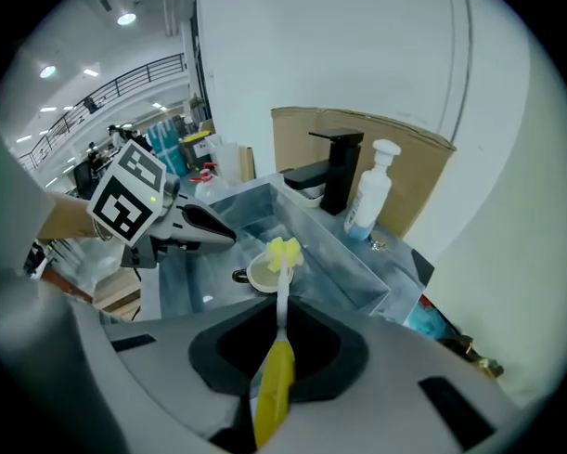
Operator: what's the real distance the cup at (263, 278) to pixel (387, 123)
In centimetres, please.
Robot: Looks like 40.1 centimetres.
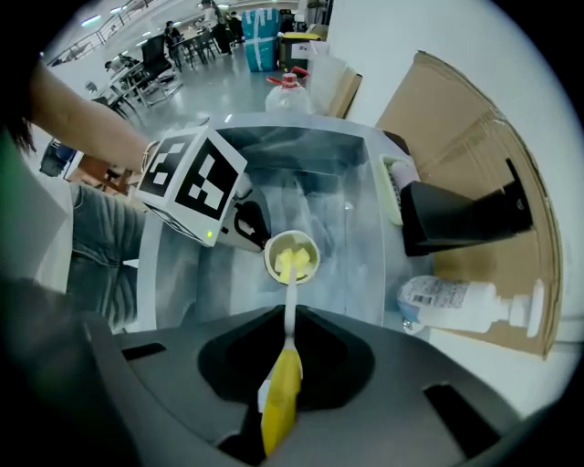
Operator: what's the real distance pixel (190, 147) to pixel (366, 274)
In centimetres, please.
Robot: Looks like 27.7 centimetres.
